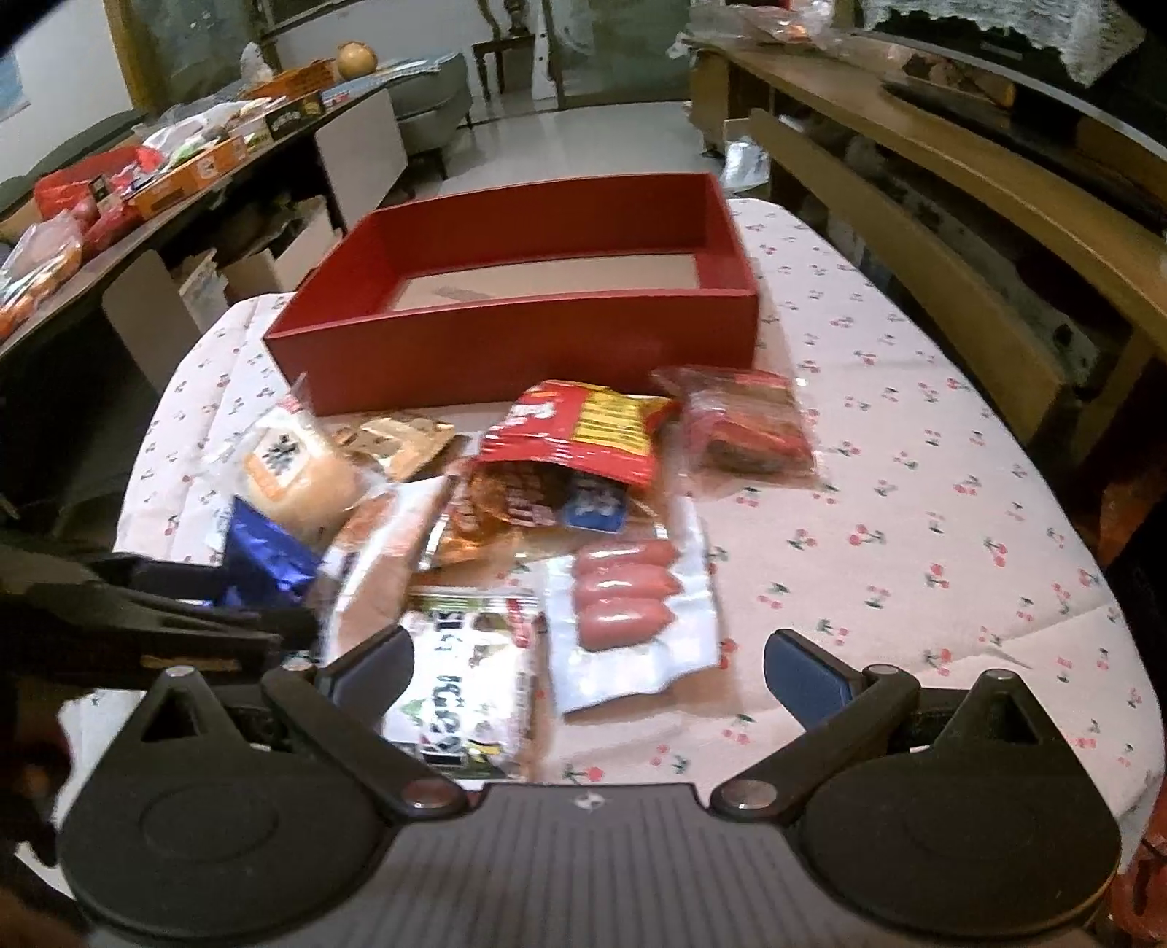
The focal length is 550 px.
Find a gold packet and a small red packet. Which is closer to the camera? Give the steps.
Gold packet: at (402, 443), depth ≈ 28.9 cm
Small red packet: at (593, 429), depth ≈ 23.0 cm
Comparison: 23.0 < 28.9
Closer: small red packet
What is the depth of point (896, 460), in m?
0.261
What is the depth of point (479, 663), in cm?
20.3
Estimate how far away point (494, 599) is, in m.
0.226
